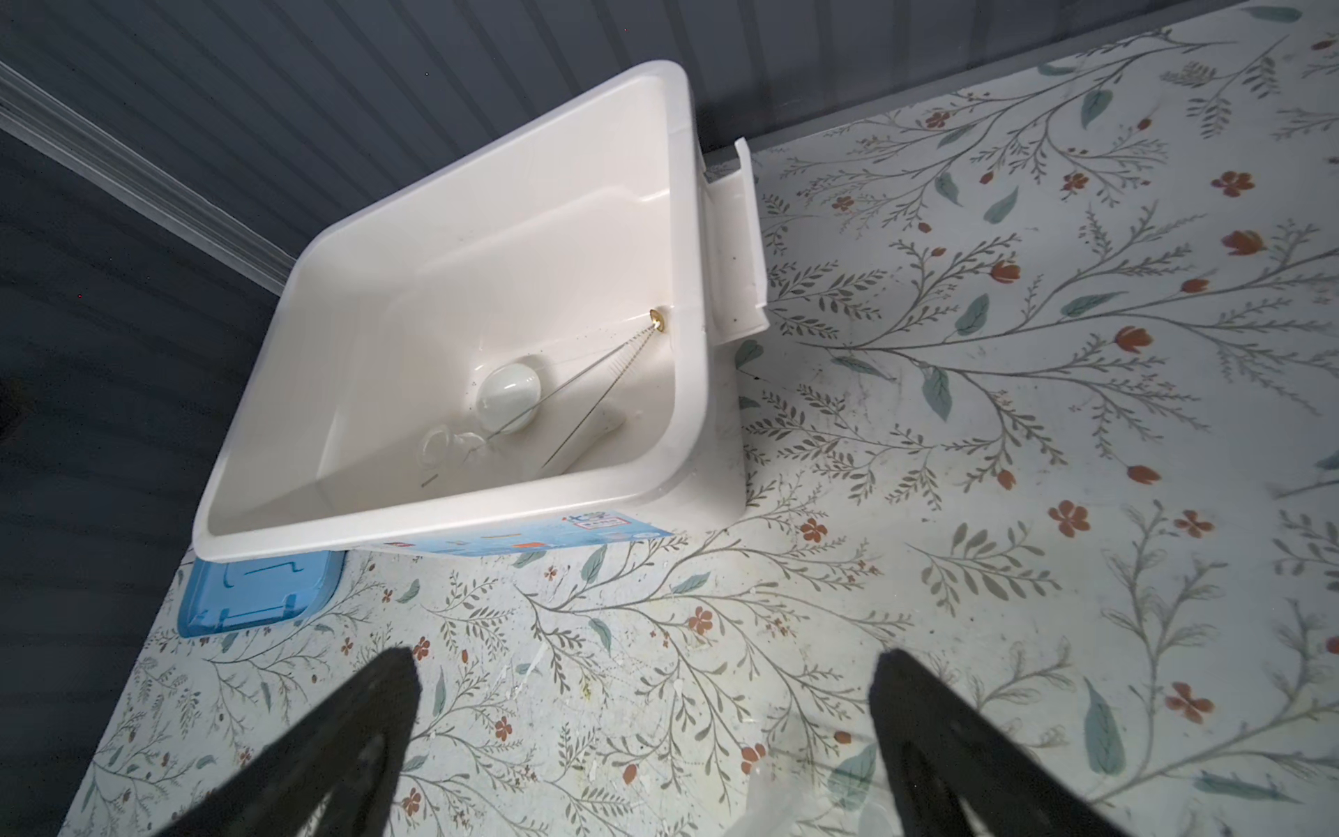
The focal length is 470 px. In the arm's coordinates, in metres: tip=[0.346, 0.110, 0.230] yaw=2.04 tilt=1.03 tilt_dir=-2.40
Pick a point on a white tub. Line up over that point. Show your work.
White tub: pixel (523, 257)
Spot straight below the gripper: (796, 679)
Offset right in the image: about -0.148 m
Offset up in the image: about 0.274 m
Image right, in the arm's axes = (cos(yaw), sin(yaw)) = (cos(2.04), sin(2.04)) = (-0.452, 0.892)
Image up, in the arm's axes = (-sin(yaw), cos(yaw)) = (-0.892, -0.452)
Move = offset right * image right + offset up * image up = -0.148 * (-0.452, 0.892) + 0.274 * (-0.892, -0.452) = (-0.178, -0.256) m
Goal = tip + move = (0.346, 0.110) + (-0.178, -0.256) = (0.168, -0.146) m
Distance to move = sqrt((-0.178)^2 + (-0.256)^2) = 0.312 m
Already lined up (within 0.02 m)? 0.312 >= 0.02, so no
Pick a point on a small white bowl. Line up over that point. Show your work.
Small white bowl: pixel (509, 390)
Spot straight below the gripper: (796, 679)
Offset right in the image: about -0.217 m
Offset up in the image: about 0.221 m
Image right, in the arm's axes = (cos(yaw), sin(yaw)) = (cos(2.04), sin(2.04)) = (-0.452, 0.892)
Image up, in the arm's axes = (-sin(yaw), cos(yaw)) = (-0.892, -0.452)
Move = offset right * image right + offset up * image up = -0.217 * (-0.452, 0.892) + 0.221 * (-0.892, -0.452) = (-0.099, -0.293) m
Goal = tip + move = (0.346, 0.110) + (-0.099, -0.293) = (0.247, -0.183) m
Distance to move = sqrt((-0.099)^2 + (-0.293)^2) = 0.309 m
Already lined up (within 0.02 m)? 0.309 >= 0.02, so no
